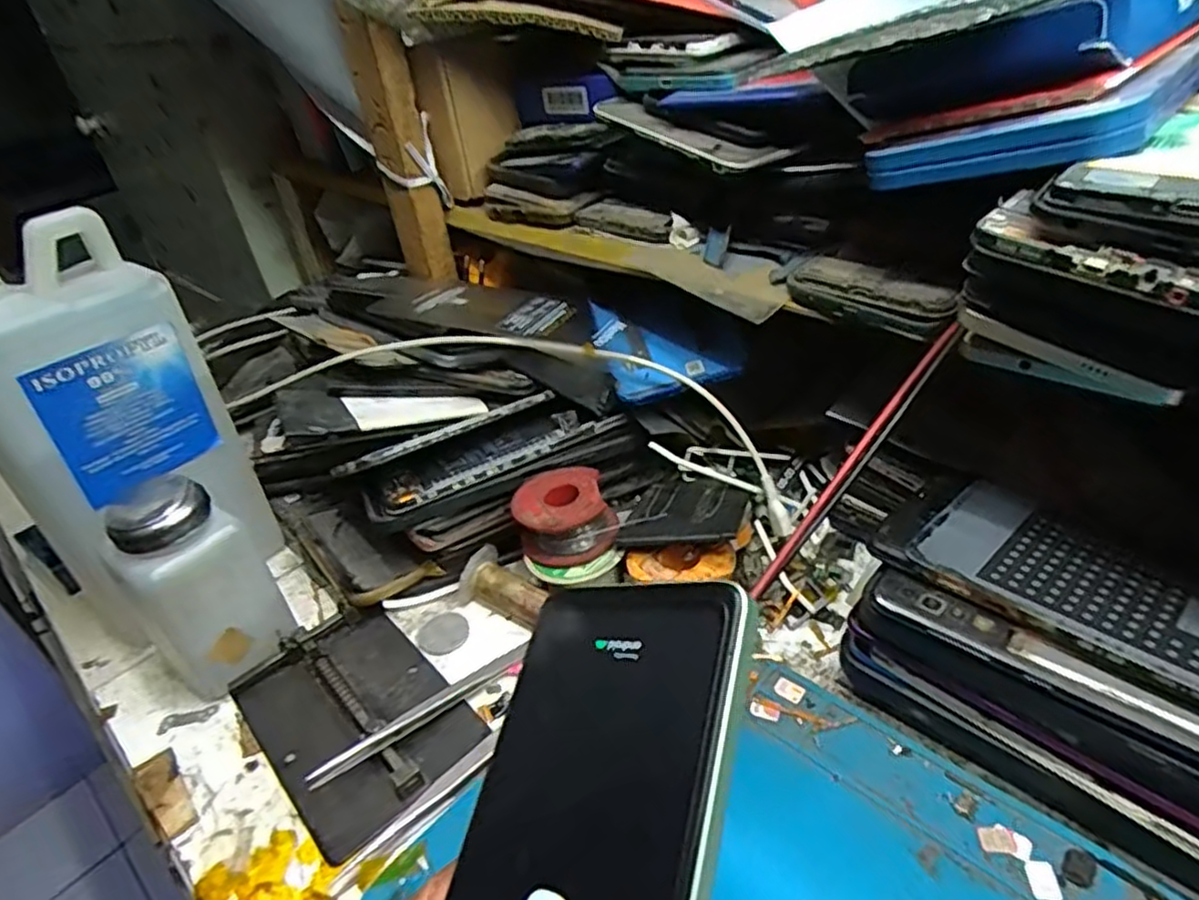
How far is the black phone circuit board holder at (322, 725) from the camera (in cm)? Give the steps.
Opposite edges: (289, 799), (436, 668)
Actual size: about 9.1 cm
Size in the image = sqrt((436 - 289)^2 + (799 - 668)^2) = 197 px
Focal length: about 710 px
Depth = focal length * actual size / size in the image = 710 * 9.1 / 197 = 32.8 cm
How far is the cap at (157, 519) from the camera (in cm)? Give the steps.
Opposite edges: (110, 541), (204, 486)
Actual size: about 5.0 cm
Size in the image = sqrt((204 - 110)^2 + (541 - 486)^2) = 109 px
Depth = focal length * actual size / size in the image = 710 * 5.0 / 109 = 32.6 cm
